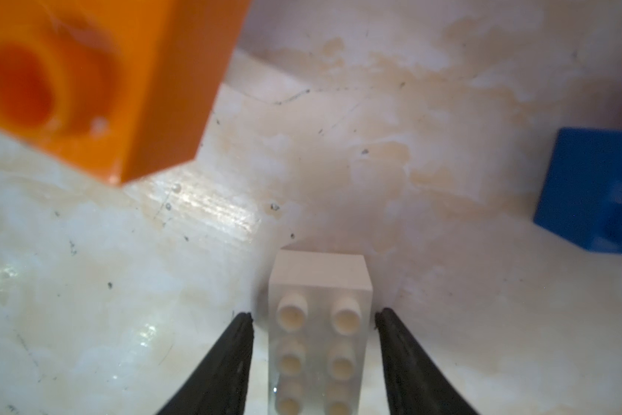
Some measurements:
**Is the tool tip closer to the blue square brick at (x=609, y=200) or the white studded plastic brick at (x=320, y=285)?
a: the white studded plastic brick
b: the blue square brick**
a

